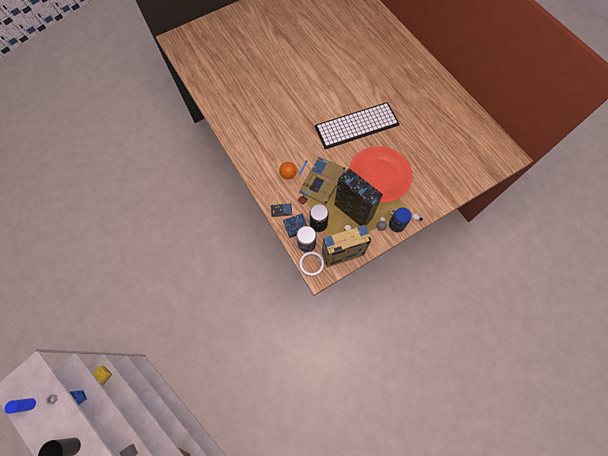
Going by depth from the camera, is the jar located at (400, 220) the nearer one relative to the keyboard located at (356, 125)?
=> yes
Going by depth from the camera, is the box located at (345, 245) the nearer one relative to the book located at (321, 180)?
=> yes
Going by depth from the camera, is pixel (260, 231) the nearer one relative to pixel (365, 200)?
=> no
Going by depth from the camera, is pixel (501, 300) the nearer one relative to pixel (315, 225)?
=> no
